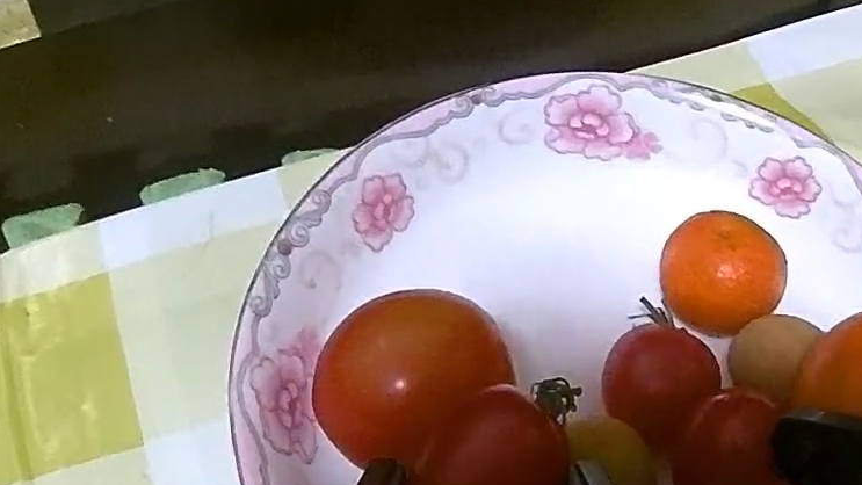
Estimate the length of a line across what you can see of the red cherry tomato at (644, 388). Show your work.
Real span ≈ 2.6 cm
Endpoints: (619, 419), (690, 333)
Span in pixels = sqrt((690 - 619)^2 + (419 - 333)^2) = 112 px
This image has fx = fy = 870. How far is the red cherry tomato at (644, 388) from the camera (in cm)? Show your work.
Depth = focal length * real span / span in pixels = 870 * 2.6 / 112 = 20.2 cm
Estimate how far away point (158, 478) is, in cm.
20.1
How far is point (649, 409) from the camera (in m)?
0.19
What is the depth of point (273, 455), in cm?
17.7
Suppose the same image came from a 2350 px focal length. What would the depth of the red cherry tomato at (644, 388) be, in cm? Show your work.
Depth = focal length * real span / span in pixels = 2350 * 2.6 / 112 = 54.6 cm
